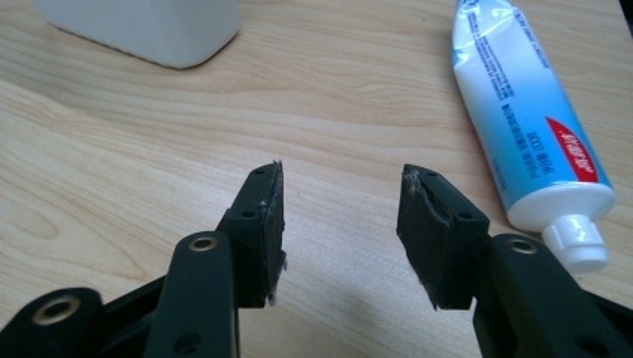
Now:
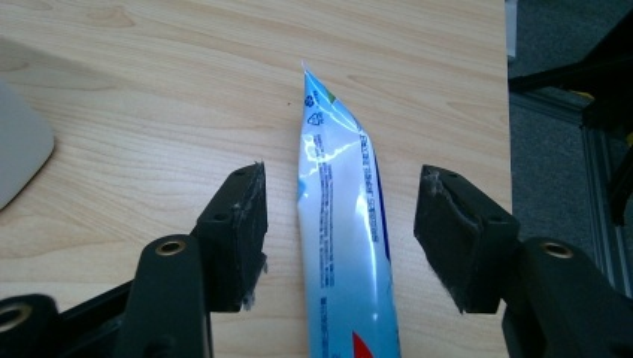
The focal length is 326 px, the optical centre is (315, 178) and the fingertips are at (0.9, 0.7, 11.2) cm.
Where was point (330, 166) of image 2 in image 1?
[485, 36]
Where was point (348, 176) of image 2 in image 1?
[506, 38]
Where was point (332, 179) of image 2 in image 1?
[488, 44]
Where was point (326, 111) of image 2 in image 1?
out of view
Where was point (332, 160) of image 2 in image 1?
[487, 30]
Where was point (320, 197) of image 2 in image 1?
[478, 56]
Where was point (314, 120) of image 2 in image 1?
[470, 0]
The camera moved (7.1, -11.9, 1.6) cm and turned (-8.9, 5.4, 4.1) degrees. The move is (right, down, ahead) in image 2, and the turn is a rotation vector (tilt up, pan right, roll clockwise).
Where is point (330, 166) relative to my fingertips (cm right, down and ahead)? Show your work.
Match in image 1: (485, 36)
Lens distortion: small
Corrected for the turn = (485, 36) rotated by (8.9, -5.4, -4.1) degrees = (448, -33)
Disparity in y = -33 - 166 = -199 px
Pixels from centre = -33 - 178 = -211 px
Depth = (focal length · move down - pixels from centre · move ahead) / disparity = (326 · (-11.9) - (-211) · 1.6) / (-199) = (-3879.4 - (-337.6)) / (-199) = -3541.8 / (-199) = 17.8 cm
Right of the camera = (x - centre x) · depth / focal length = (330 - 315) · 17.8 / 326 = 0.8 cm
Down from the camera = (y - centre y) · depth / focal length = (166 - 178) · 17.8 / 326 = -0.7 cm
Offset = (right, down, depth) - fingertips = (0.8, -0.7, 17.8) - (0.9, 0.7, 11.2) = (-0.1, -1.4, 6.6) cm
If I closed now, would that point be between the fingertips? no
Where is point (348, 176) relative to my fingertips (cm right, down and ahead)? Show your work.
Match in image 1: (506, 38)
Lens distortion: small
Corrected for the turn = (506, 38) rotated by (8.9, -5.4, -4.1) degrees = (468, -31)
Disparity in y = -31 - 176 = -207 px
Pixels from centre = -31 - 178 = -209 px
Depth = (focal length · move down - pixels from centre · move ahead) / disparity = (326 · (-11.9) - (-209) · 1.6) / (-207) = (-3879.4 - (-334.4)) / (-207) = -3545 / (-207) = 17.1 cm
Right of the camera = (x - centre x) · depth / focal length = (348 - 315) · 17.1 / 326 = 1.7 cm
Down from the camera = (y - centre y) · depth / focal length = (176 - 178) · 17.1 / 326 = -0.1 cm
Offset = (right, down, depth) - fingertips = (1.7, -0.1, 17.1) - (0.9, 0.7, 11.2) = (0.8, -0.8, 5.9) cm
If I closed now, would that point be between the fingertips? no
